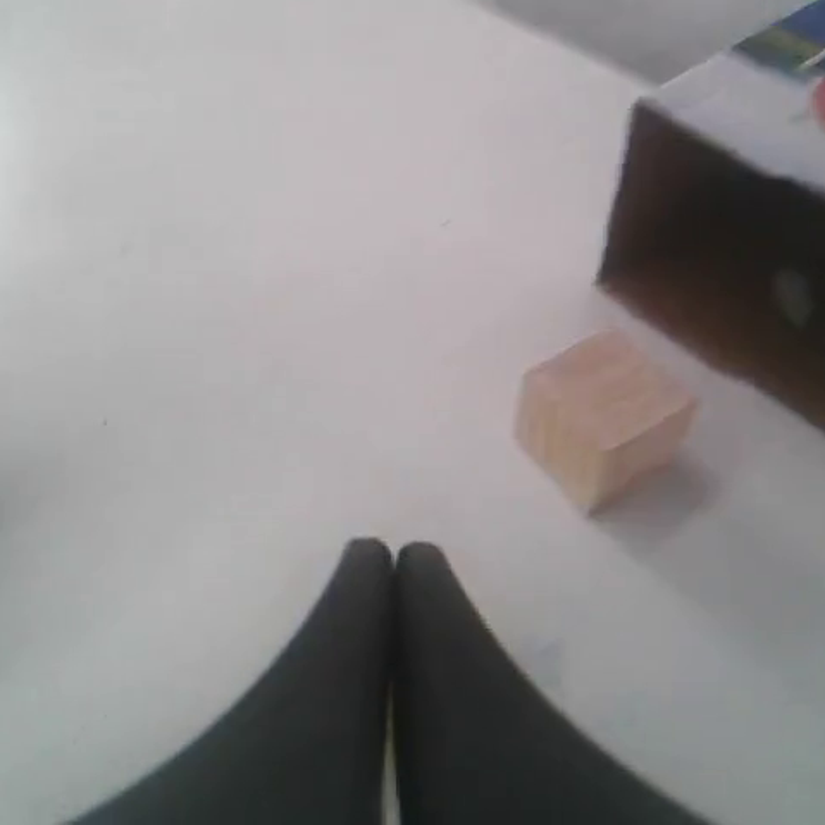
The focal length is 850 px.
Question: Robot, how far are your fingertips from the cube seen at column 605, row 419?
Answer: 30.6 cm

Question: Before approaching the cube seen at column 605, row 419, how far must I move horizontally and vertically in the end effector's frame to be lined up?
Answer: 10.5 cm to the right, then 9.0 cm down

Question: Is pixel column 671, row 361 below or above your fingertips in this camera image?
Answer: above

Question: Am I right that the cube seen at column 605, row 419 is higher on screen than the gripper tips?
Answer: yes

